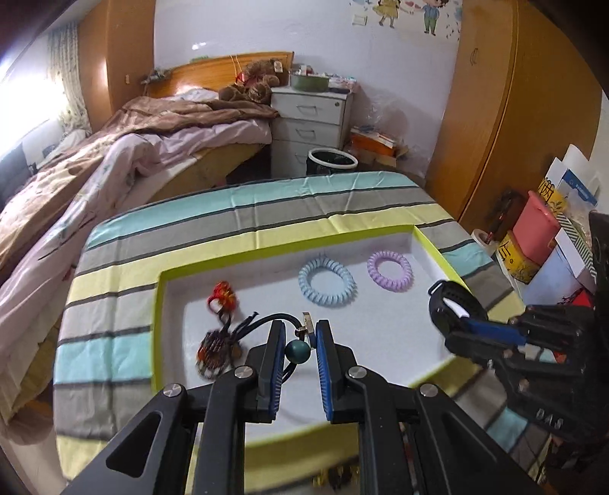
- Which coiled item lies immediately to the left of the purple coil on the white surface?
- The pale blue coil
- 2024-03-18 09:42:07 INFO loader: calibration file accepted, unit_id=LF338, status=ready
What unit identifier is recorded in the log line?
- LF338
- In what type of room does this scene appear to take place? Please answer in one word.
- Bedroom
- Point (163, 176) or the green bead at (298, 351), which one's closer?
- The green bead at (298, 351)
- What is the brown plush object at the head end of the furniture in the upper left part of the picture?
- A teddy bear
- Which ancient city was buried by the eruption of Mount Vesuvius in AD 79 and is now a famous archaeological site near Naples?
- Pompeii
